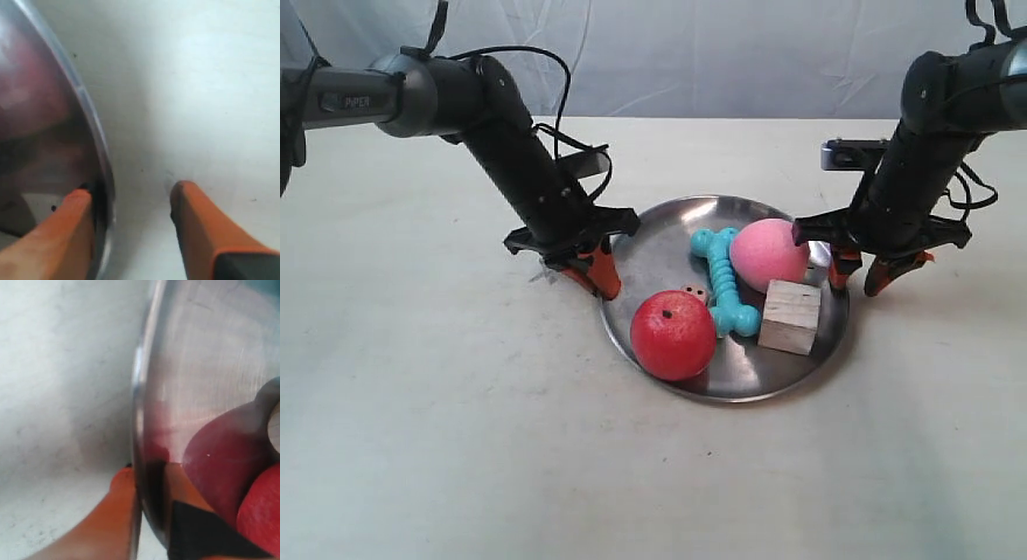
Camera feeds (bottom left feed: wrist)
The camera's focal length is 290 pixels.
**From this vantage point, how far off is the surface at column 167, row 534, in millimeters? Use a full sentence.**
Relative to the camera, the surface at column 167, row 534 sits at a depth of 104 millimeters.

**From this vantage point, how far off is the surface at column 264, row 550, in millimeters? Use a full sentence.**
Relative to the camera, the surface at column 264, row 550 sits at a depth of 64 millimeters.

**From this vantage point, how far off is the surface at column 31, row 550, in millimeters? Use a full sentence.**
Relative to the camera, the surface at column 31, row 550 sits at a depth of 118 millimeters.

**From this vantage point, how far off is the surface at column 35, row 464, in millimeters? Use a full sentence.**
Relative to the camera, the surface at column 35, row 464 sits at a depth of 108 millimeters.

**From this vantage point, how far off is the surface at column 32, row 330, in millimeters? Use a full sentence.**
Relative to the camera, the surface at column 32, row 330 sits at a depth of 94 millimeters.

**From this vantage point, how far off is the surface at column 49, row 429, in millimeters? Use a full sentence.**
Relative to the camera, the surface at column 49, row 429 sits at a depth of 107 millimeters.

